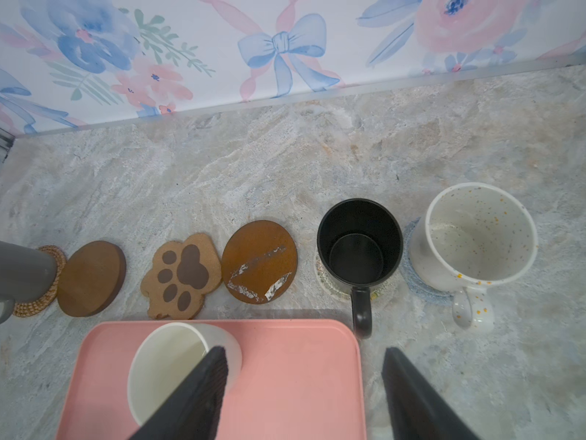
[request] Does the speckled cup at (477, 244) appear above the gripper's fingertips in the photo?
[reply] Yes.
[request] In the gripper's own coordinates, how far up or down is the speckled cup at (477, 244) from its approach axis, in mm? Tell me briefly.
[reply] You'd move 69 mm down.
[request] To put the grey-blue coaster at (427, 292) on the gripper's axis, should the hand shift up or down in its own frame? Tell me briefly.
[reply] The gripper should go down.
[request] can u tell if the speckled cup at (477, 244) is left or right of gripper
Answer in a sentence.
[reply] The speckled cup at (477, 244) is positioned to the gripper's right.
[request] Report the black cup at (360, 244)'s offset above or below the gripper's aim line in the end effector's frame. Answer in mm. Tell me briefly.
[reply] It's 86 mm down in the gripper's frame.
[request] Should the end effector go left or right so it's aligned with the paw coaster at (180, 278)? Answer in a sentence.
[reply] With respect to the fingers, the paw coaster at (180, 278) is located on the left.
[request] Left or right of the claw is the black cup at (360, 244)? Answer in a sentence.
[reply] The lateral correction needed for the black cup at (360, 244) is to the right.
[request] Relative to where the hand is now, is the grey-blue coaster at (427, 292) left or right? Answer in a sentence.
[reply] To center on the grey-blue coaster at (427, 292), the arm must translate right.
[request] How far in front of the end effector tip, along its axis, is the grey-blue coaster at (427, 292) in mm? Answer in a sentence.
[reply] The along-axis distance from the fingertips to the grey-blue coaster at (427, 292) works out to 173 mm.
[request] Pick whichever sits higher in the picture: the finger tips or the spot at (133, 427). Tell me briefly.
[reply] The finger tips are higher in the picture.
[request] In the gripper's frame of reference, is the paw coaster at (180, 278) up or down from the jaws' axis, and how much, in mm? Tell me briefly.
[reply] The gripper should go 150 mm down.
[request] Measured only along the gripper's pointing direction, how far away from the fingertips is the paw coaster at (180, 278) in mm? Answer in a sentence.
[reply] Measured along the approach axis, the fingertips are short of the paw coaster at (180, 278) by 231 mm.
